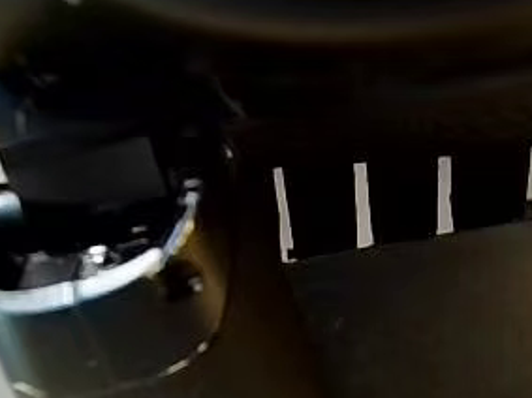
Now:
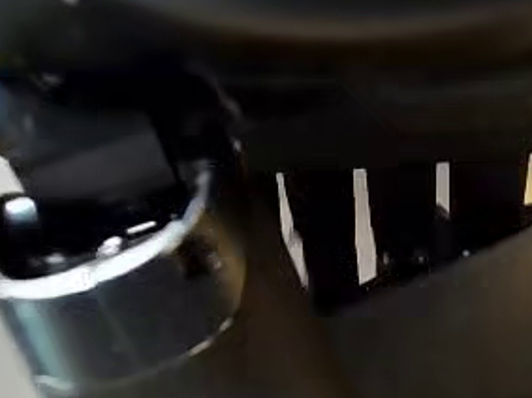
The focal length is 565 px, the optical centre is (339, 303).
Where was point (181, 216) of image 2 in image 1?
moved
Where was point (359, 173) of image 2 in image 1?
on the gripper
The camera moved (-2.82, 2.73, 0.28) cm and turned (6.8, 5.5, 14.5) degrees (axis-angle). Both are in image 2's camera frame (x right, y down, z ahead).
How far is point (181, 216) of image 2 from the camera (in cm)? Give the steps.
In image 1: it moved, so can't triangulate
Depth ≈ 5.8 cm
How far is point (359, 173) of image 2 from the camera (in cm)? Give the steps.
In image 1: it moves with the camera, so can't triangulate
Depth ≈ 10.4 cm
